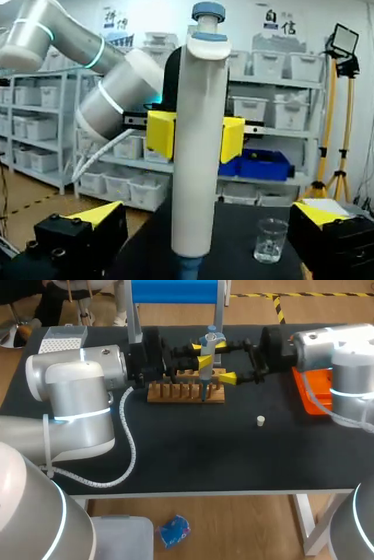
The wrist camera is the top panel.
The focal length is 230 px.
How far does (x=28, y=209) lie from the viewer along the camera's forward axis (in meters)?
1.83

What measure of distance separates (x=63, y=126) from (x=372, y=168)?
3544 mm

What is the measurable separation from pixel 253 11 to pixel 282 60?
88.7cm

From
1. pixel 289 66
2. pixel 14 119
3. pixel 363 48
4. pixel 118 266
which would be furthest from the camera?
pixel 14 119

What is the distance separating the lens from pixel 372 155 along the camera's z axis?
6.562ft

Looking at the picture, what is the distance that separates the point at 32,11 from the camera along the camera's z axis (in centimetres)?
38.9

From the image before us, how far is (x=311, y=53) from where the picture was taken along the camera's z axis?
2.09 metres

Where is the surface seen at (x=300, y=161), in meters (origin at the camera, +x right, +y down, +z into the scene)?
(1.192, 0.240, 2.238)

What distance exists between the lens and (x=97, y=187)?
86.23 inches

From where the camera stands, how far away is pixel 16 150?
8.660 feet

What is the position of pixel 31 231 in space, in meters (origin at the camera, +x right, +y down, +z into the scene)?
(-1.322, 0.778, 1.505)

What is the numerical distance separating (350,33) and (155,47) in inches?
67.12

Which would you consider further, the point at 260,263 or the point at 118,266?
the point at 260,263

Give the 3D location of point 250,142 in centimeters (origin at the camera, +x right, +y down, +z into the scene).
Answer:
(66.7, 3.2, 235.6)

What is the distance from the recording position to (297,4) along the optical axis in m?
2.05

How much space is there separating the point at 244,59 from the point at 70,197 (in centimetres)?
228.9

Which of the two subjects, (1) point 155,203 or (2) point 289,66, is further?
(1) point 155,203

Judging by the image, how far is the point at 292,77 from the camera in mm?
1724

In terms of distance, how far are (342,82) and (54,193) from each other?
344.5 centimetres

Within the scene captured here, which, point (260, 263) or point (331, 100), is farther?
point (331, 100)

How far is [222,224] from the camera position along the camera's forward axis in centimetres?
59.9

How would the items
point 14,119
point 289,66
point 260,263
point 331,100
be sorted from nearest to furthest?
point 260,263
point 331,100
point 289,66
point 14,119

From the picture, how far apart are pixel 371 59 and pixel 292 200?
73.20 inches
